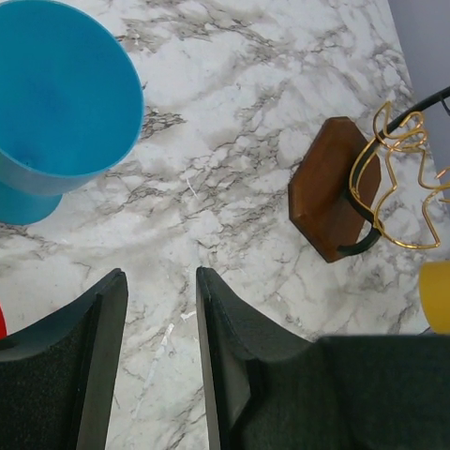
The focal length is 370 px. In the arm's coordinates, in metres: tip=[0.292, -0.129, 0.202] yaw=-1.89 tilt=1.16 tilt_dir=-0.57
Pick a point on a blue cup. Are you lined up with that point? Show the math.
Blue cup: at (51, 89)
Spot straight below the gripper: (57, 294)
Gap right in the picture: about -0.035 m
Gap up in the picture: about 0.119 m
Picture right, in the arm's axes = (cos(yaw), sin(yaw)) = (cos(-1.89), sin(-1.89)) = (-0.314, -0.949)
Picture up, in the arm's axes = (-sin(yaw), cos(yaw)) = (0.949, -0.314)
Move = gap right * picture right + gap up * picture up = -0.035 * (-0.314, -0.949) + 0.119 * (0.949, -0.314) = (0.124, -0.004) m
Goal = tip + move = (0.292, -0.129) + (0.124, -0.004) = (0.416, -0.133) m
Distance to move = sqrt(0.124^2 + (-0.004)^2) = 0.124 m
Lined up (within 0.02 m)? 0.124 >= 0.02, so no
